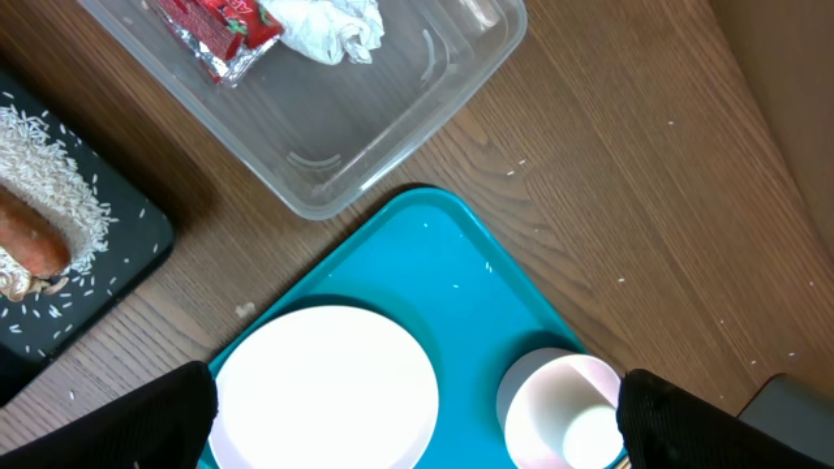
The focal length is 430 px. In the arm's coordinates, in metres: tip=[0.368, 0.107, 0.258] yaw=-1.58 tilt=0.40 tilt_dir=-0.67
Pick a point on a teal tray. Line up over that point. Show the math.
Teal tray: pixel (421, 267)
Spot straight below the gripper: (335, 233)
Gap right in the picture ≈ 0.072 m
Gap up in the picture ≈ -0.031 m
Picture right, in the arm's axes = (cos(yaw), sin(yaw)) = (cos(-1.58), sin(-1.58)) = (-0.009, -1.000)
Picture up, in the arm's axes = (-sin(yaw), cos(yaw)) = (1.000, -0.009)
Move = gap right × picture right + gap up × picture up = 0.072 × (-0.009, -1.000) + (-0.031) × (1.000, -0.009) = (-0.032, -0.072) m
Goal = tip + move = (0.368, 0.107) + (-0.032, -0.072) = (0.336, 0.035) m
Length of the move = √((-0.032)² + (-0.072)²) = 0.079 m
Lined up to begin with (within 0.02 m)? 0.079 ≥ 0.02, so no
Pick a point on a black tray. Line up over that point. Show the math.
Black tray: pixel (140, 236)
Spot straight below the gripper: (335, 233)
Gap right in the picture ≈ -0.142 m
Gap up in the picture ≈ 0.002 m
Picture right, in the arm's axes = (cos(yaw), sin(yaw)) = (cos(-1.58), sin(-1.58)) = (-0.009, -1.000)
Picture up, in the arm's axes = (-sin(yaw), cos(yaw)) = (1.000, -0.009)
Move = gap right × picture right + gap up × picture up = -0.142 × (-0.009, -1.000) + 0.002 × (1.000, -0.009) = (0.003, 0.142) m
Goal = tip + move = (0.368, 0.107) + (0.003, 0.142) = (0.371, 0.249) m
Length of the move = √(0.003² + 0.142²) = 0.142 m
Lined up to begin with (within 0.02 m)? 0.142 ≥ 0.02, so no
